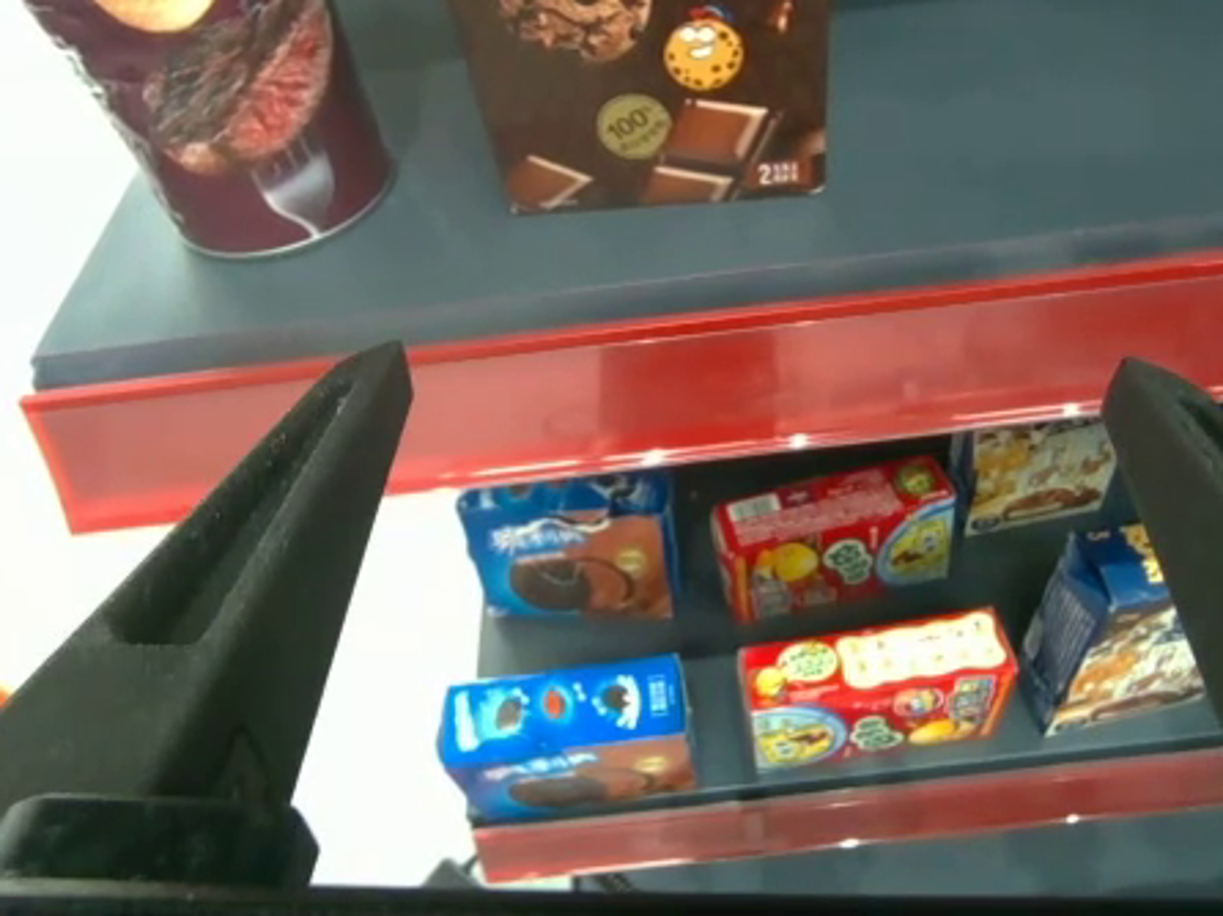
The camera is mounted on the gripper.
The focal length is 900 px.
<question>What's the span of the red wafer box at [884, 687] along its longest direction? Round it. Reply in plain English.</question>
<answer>Probably 14 cm.</answer>
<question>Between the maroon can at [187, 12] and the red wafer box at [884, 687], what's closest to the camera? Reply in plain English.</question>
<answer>The nearer one is the maroon can.</answer>
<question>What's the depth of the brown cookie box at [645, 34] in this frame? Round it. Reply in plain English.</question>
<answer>21 cm, roughly.</answer>
